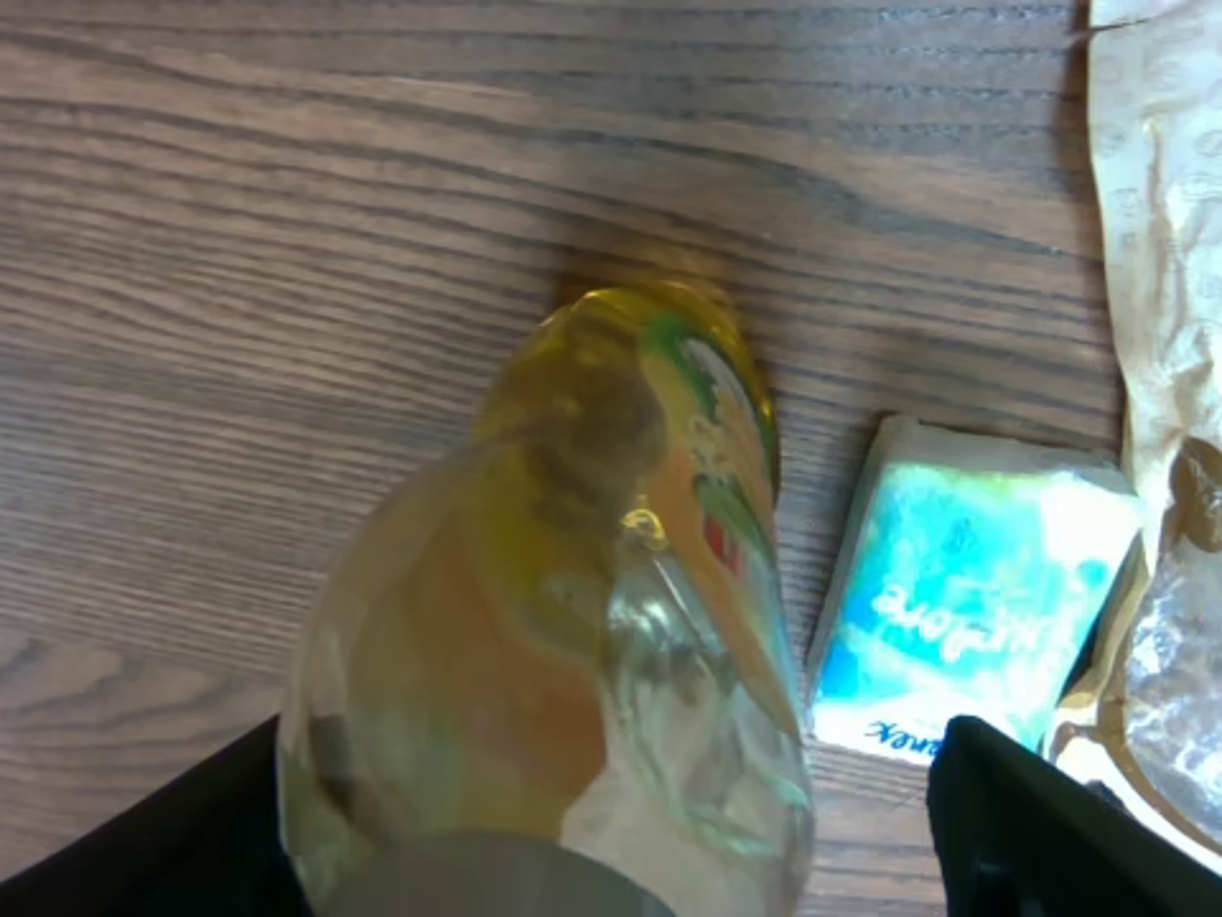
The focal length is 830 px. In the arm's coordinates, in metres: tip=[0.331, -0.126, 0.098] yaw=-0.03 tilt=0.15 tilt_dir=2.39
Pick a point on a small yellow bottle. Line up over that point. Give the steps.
Small yellow bottle: pixel (540, 722)
Where the gripper would land: (684, 448)
Gap right in the image: about -0.006 m
Gap up in the image: about 0.019 m (as if seen from straight overhead; perspective puts the point's pixel below the landing spot)
Image right, in the arm's axes = (cos(yaw), sin(yaw)) = (cos(-0.03), sin(-0.03)) = (1.000, -0.030)
Image up, in the arm's axes = (-sin(yaw), cos(yaw)) = (0.030, 1.000)
Move = gap right * image right + gap up * image up = -0.006 * (1.000, -0.030) + 0.019 * (0.030, 1.000) = (-0.005, 0.019) m
New position = tip + move = (0.331, -0.126) + (-0.005, 0.019) = (0.326, -0.107) m
Distance to move = sqrt((-0.005)^2 + 0.019^2) = 0.01965 m
Lined up to begin with (within 0.02 m)? 0.01965 < 0.02, so yes
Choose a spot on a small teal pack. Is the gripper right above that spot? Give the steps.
Small teal pack: pixel (994, 520)
Where the gripper would land: (684, 448)
Gap right in the image: about 0.061 m
Gap up in the image: about -0.001 m
Image right, in the arm's axes = (cos(yaw), sin(yaw)) = (cos(-0.03), sin(-0.03)) = (1.000, -0.030)
Image up, in the arm's axes = (-sin(yaw), cos(yaw)) = (0.030, 1.000)
Move = gap right * image right + gap up * image up = 0.061 * (1.000, -0.030) + (-0.001) * (0.030, 1.000) = (0.061, -0.003) m
New position = tip + move = (0.331, -0.126) + (0.061, -0.003) = (0.392, -0.129) m
Distance to move = sqrt(0.061^2 + (-0.003)^2) = 0.061 m
Lined up (within 0.02 m)? 0.061 >= 0.02, so no
